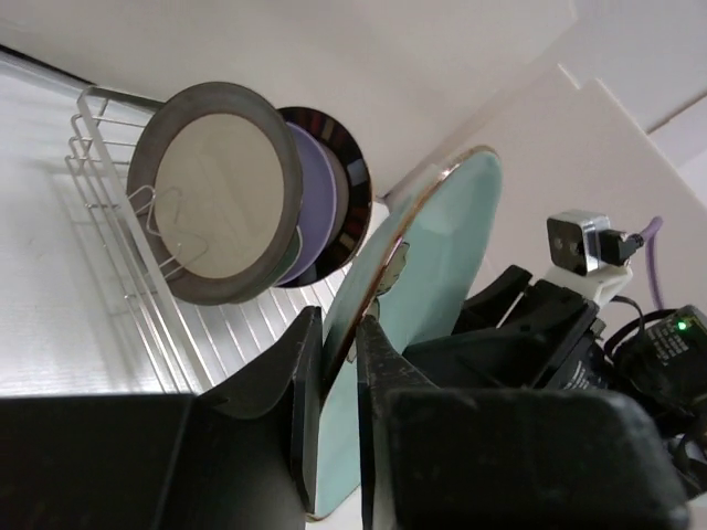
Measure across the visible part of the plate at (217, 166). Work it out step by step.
Real size ≈ 21.3 cm
Edges: (179, 94), (263, 285)
Apparent size = sqrt((263 - 179)^2 + (285 - 94)^2) = 209 px
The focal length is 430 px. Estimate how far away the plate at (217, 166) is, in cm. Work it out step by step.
Distance from the camera = focal length * real size / apparent size = 430 * 21.3 / 209 = 43.8 cm
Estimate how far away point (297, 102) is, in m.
0.729
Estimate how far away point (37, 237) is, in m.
0.404
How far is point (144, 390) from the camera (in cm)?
40.7
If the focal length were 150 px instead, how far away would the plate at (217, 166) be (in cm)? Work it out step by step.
Distance from the camera = focal length * real size / apparent size = 150 * 21.3 / 209 = 15.3 cm
